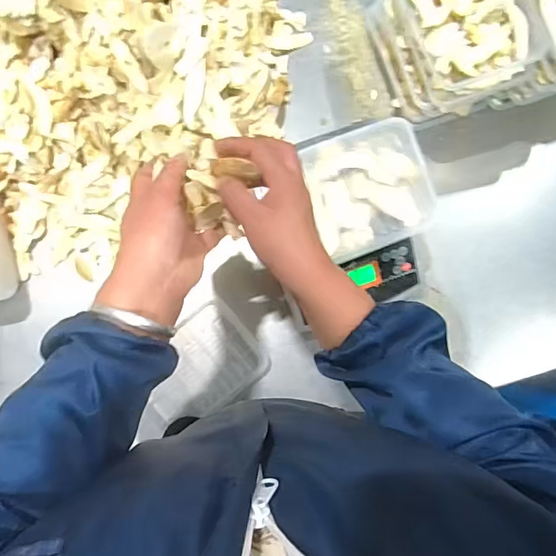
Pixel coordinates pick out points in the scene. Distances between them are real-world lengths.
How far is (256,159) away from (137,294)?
15.1cm

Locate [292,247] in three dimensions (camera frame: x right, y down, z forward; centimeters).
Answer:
(1.2, -2.3, 37.8)

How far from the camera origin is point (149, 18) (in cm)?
59.4

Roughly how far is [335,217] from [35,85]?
392mm

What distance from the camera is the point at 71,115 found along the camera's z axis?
60.2cm

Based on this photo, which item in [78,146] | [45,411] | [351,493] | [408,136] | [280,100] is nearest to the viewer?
[351,493]

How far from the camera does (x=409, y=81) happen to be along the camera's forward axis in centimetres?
63.0

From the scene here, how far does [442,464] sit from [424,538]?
0.065 meters

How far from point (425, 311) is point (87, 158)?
491mm

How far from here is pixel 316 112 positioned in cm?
71.4

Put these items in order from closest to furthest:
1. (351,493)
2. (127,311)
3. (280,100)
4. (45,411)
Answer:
(351,493) → (45,411) → (127,311) → (280,100)

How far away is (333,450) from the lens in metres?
0.266

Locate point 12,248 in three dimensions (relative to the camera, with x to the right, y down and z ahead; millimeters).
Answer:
(-367, -37, 648)

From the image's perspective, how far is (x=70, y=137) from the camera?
60.9 centimetres

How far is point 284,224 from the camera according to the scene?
384mm

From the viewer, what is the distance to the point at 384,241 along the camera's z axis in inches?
22.24

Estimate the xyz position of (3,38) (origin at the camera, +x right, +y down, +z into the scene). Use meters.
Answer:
(-0.316, -0.273, 0.569)

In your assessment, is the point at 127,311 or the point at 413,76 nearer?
the point at 127,311

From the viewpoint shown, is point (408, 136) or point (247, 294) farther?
point (247, 294)

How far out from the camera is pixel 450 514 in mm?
207

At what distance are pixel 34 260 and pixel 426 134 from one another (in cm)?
59.7

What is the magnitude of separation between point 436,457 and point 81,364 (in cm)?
24.6

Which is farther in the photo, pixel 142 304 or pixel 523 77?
pixel 523 77
